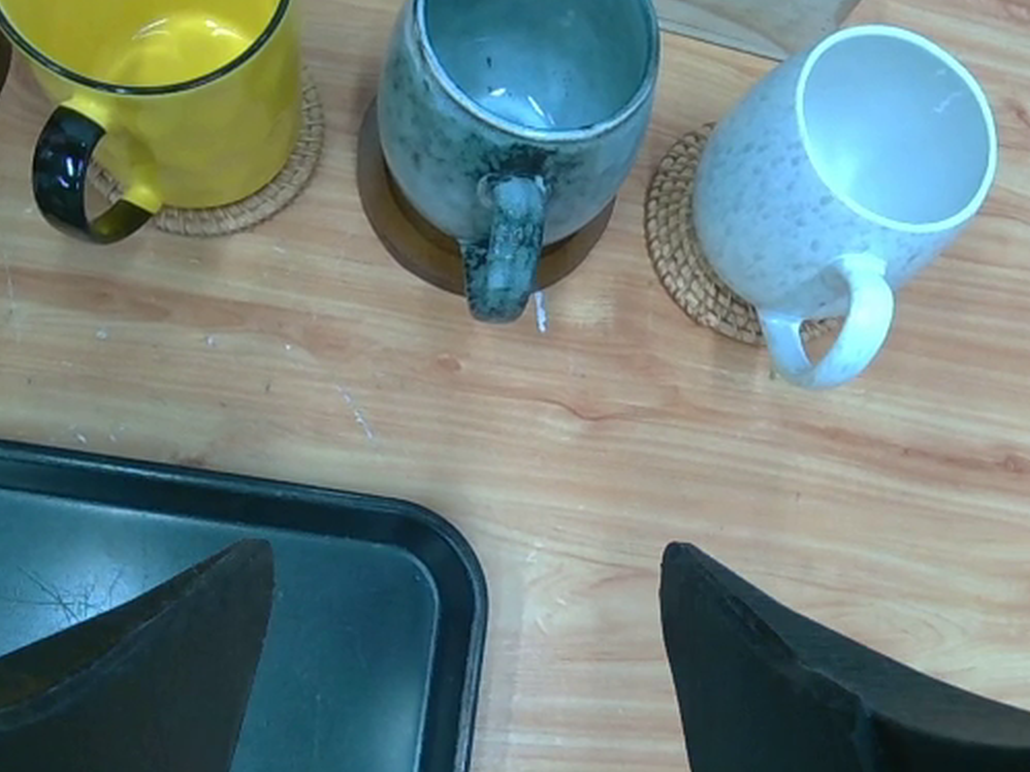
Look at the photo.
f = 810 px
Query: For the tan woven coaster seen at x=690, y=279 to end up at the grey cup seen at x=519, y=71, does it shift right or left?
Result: left
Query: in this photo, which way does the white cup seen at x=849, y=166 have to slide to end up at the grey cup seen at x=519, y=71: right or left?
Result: left
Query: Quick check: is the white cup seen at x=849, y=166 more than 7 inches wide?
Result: no
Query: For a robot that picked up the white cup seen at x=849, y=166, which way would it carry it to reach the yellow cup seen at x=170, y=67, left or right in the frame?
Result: left
